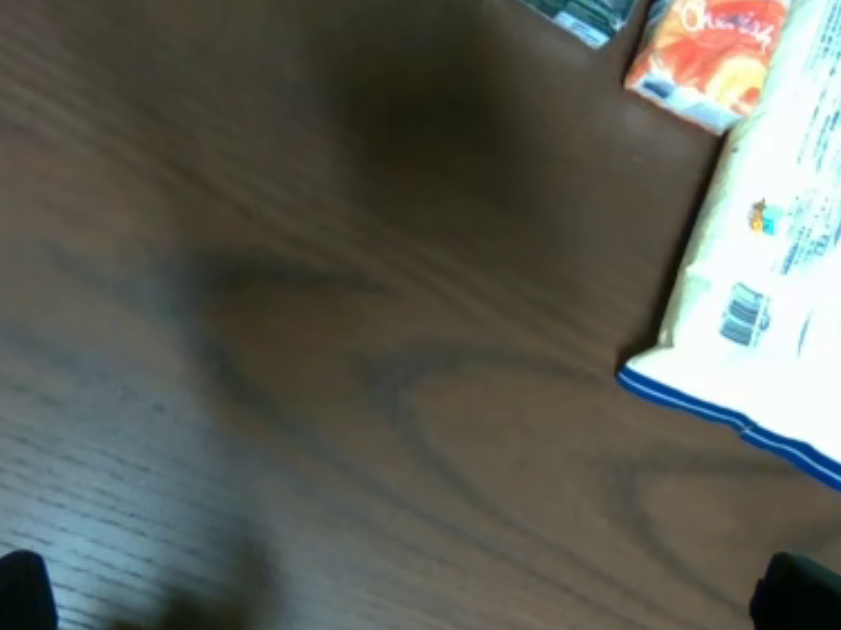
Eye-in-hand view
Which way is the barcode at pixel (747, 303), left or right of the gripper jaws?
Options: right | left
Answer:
right
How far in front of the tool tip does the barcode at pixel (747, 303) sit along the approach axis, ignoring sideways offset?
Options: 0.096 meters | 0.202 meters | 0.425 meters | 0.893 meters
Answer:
0.202 meters
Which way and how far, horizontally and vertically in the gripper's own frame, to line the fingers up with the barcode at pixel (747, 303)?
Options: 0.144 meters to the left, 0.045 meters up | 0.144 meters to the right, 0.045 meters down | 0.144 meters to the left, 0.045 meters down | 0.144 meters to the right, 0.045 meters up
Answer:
0.144 meters to the right, 0.045 meters down
